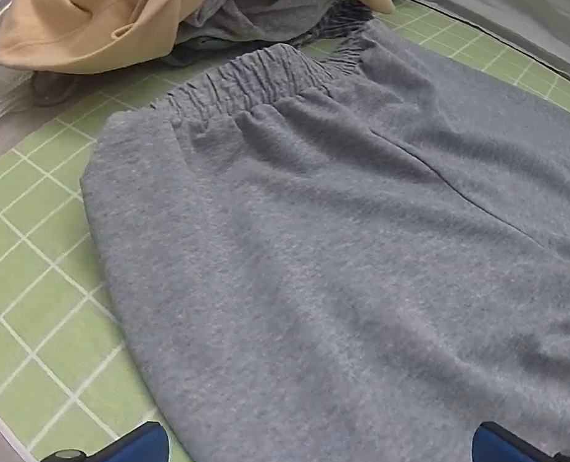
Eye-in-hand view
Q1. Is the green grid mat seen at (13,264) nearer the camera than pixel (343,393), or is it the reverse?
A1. pixel (343,393)

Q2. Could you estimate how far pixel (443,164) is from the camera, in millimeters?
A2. 333

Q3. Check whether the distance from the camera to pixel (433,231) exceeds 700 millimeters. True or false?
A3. False.

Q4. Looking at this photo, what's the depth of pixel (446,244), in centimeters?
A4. 29.5

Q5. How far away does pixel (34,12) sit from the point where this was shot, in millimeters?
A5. 367

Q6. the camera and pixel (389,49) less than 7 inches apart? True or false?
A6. False.

